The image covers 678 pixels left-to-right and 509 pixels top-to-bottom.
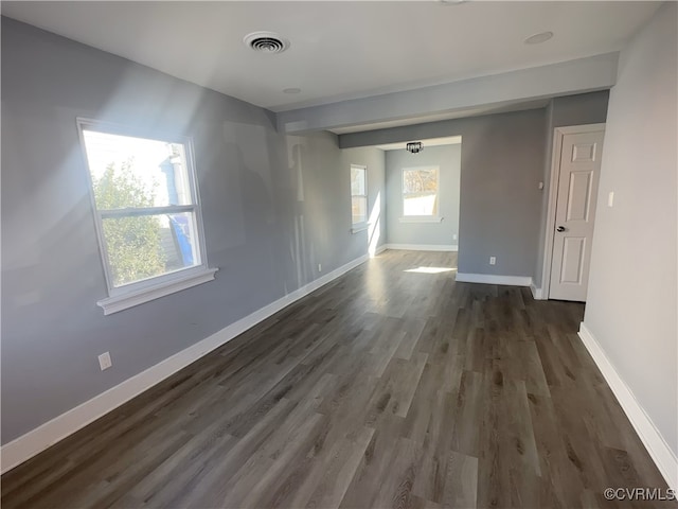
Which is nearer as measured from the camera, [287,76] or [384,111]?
[287,76]

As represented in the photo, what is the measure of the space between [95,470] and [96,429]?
1.30ft

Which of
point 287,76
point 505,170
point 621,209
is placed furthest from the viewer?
point 505,170

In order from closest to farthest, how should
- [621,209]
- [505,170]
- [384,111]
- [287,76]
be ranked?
[621,209] → [287,76] → [384,111] → [505,170]

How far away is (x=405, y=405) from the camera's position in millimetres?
2182

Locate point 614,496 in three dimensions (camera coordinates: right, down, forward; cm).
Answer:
(128, 112, 148)

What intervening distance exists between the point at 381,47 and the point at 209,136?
173cm

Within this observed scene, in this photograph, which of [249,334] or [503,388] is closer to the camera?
[503,388]

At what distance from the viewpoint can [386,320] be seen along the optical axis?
362 centimetres

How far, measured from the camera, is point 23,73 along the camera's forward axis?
5.91 ft

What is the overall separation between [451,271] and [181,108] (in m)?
4.79

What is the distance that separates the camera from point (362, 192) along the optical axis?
6781 millimetres

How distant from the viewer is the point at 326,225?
523 cm

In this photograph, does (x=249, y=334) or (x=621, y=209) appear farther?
(x=249, y=334)

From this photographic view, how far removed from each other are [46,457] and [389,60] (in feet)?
11.4

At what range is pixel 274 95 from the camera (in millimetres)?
3260

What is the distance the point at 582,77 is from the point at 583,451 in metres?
2.74

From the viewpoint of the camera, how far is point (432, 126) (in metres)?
4.89

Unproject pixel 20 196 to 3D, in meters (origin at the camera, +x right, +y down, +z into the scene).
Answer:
(-1.79, -0.33, 1.80)

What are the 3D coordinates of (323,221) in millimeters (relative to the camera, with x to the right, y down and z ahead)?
(-247, -536, 5121)

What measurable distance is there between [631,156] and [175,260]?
11.6 ft

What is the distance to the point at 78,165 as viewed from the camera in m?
2.05

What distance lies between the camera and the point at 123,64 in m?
2.30
